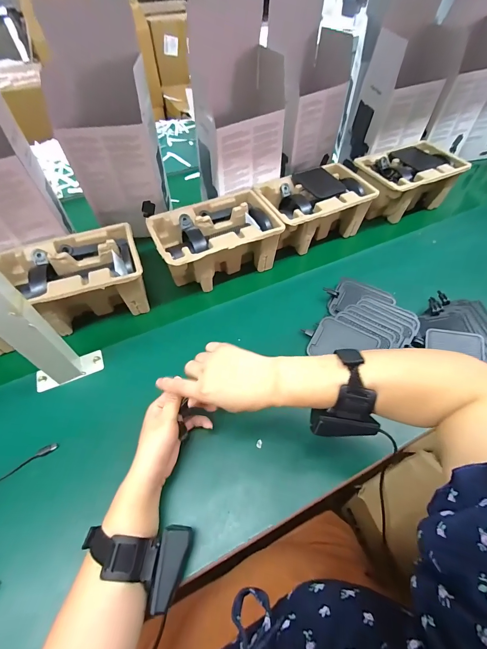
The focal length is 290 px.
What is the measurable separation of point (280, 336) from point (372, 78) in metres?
0.608

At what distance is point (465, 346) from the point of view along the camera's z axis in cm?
45.6

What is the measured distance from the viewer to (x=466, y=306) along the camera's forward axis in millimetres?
509

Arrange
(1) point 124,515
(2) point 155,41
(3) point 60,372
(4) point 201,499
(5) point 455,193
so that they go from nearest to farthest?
(1) point 124,515 < (4) point 201,499 < (3) point 60,372 < (5) point 455,193 < (2) point 155,41

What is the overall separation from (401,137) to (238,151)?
1.449 feet

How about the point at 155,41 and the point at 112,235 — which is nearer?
the point at 112,235

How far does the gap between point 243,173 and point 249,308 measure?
0.268m

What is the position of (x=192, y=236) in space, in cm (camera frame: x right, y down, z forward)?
(-9.1, -15.8, 52.1)

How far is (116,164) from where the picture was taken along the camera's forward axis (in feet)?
1.801

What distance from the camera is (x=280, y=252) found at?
655 mm

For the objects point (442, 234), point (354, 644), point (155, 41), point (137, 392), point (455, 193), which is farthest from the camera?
point (155, 41)

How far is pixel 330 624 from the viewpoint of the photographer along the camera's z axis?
20.8cm

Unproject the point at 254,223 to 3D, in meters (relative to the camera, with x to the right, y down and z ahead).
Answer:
(0.022, -0.194, 0.557)

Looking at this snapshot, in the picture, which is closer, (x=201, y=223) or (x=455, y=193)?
(x=201, y=223)

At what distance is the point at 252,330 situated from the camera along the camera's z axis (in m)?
0.601

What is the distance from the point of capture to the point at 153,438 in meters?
0.334

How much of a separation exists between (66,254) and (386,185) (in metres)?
0.650

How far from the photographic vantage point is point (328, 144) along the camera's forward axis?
0.705 metres

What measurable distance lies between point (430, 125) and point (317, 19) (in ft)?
1.194

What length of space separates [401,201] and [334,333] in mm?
398

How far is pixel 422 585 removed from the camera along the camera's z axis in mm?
188

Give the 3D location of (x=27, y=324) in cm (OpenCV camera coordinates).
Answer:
(-25.9, 0.0, 34.8)

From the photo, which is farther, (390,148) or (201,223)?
(390,148)
